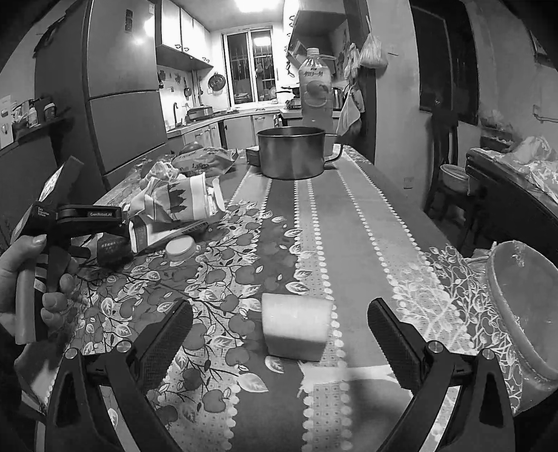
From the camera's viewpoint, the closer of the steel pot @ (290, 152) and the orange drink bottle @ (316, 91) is the steel pot.
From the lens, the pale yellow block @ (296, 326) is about 0.116 m away.
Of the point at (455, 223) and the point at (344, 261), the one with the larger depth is the point at (455, 223).
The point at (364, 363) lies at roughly 0.122 m from the camera.
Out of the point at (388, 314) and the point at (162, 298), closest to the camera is the point at (388, 314).
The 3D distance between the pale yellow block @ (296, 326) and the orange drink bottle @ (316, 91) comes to 0.514 m.
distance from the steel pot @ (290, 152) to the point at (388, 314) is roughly 0.339 m
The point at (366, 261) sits 0.208 m from the camera.
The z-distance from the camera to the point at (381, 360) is 0.121 m.
